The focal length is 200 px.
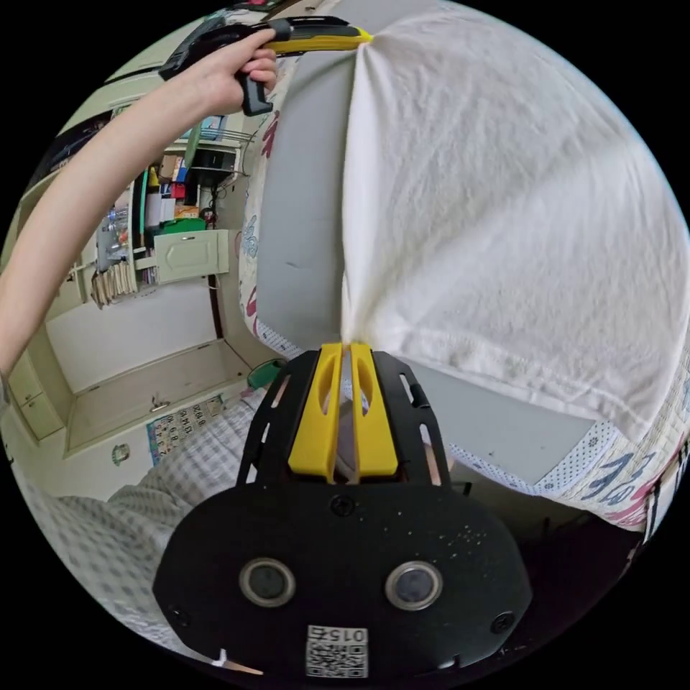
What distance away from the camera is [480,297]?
0.118 m

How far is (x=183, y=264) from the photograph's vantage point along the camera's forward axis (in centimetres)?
129.3

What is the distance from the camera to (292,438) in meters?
0.068

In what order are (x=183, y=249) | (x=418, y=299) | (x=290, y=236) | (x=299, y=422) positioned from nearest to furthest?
1. (x=299, y=422)
2. (x=418, y=299)
3. (x=290, y=236)
4. (x=183, y=249)

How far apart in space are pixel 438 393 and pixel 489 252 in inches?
4.57

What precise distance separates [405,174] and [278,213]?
7.07 inches

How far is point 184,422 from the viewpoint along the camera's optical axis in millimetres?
1221

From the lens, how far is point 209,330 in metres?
2.176

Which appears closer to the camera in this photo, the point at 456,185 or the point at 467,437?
the point at 456,185

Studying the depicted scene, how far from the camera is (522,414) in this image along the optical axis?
115 mm

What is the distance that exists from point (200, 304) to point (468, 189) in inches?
102.69

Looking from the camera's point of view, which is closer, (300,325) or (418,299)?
(418,299)

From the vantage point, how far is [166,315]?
1694mm

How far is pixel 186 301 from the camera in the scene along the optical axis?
181.5 cm

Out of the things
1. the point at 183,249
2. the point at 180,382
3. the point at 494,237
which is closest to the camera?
the point at 494,237

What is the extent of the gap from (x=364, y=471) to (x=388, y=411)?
26mm

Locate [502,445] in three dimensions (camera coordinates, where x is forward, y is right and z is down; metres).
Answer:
(0.130, 0.133, 0.082)

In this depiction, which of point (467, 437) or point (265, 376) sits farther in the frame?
point (265, 376)

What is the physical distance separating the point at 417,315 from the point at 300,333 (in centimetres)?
15.8

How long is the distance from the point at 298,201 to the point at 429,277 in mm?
179

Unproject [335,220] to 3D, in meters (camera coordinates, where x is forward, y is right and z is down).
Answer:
(0.175, -0.012, -0.127)

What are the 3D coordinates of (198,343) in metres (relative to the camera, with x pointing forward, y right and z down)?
(2.142, -1.859, -0.073)

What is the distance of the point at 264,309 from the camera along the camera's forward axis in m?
0.300
